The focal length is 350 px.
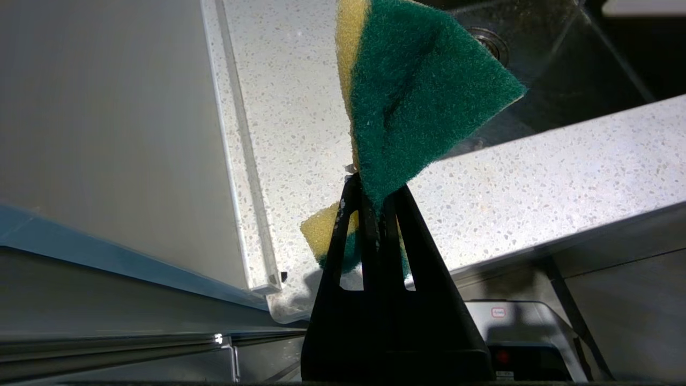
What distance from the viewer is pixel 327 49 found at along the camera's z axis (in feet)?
1.264

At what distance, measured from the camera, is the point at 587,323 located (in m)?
0.837

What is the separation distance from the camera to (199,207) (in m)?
0.236
